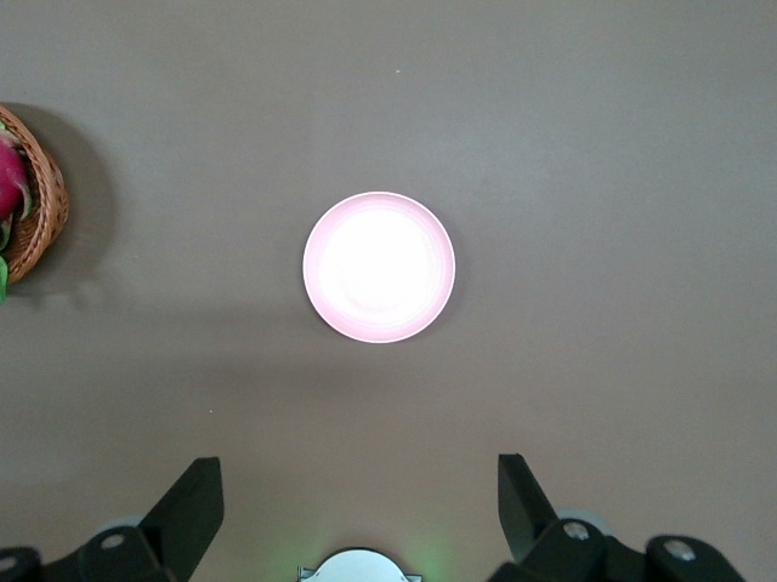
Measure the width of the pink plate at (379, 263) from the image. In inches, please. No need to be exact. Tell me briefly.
The width of the pink plate at (379, 263) is 8 in.
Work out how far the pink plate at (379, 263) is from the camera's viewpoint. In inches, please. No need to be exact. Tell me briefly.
The camera is separated from the pink plate at (379, 263) by 24 in.
